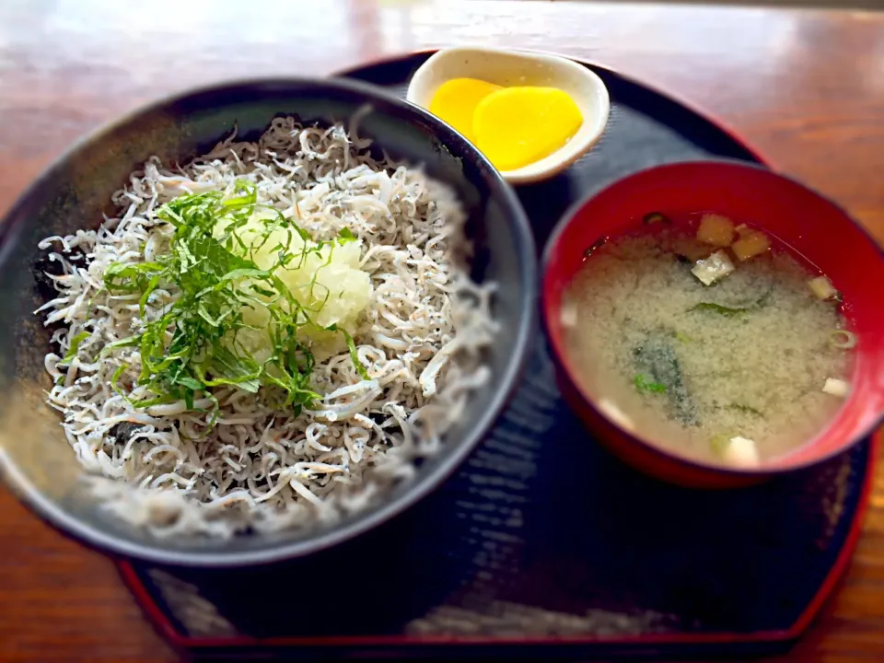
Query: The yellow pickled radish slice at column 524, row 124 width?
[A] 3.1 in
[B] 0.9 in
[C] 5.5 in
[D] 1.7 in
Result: [D] 1.7 in
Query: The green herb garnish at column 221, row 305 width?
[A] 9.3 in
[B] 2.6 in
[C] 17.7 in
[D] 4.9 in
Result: [B] 2.6 in
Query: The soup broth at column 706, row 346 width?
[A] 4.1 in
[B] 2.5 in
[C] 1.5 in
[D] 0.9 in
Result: [A] 4.1 in
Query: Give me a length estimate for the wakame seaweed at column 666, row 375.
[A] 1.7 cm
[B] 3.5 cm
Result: [B] 3.5 cm
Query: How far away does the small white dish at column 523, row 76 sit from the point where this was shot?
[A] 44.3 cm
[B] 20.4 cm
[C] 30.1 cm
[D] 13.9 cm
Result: [A] 44.3 cm
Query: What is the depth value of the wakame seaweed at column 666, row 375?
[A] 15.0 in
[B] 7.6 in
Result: [A] 15.0 in
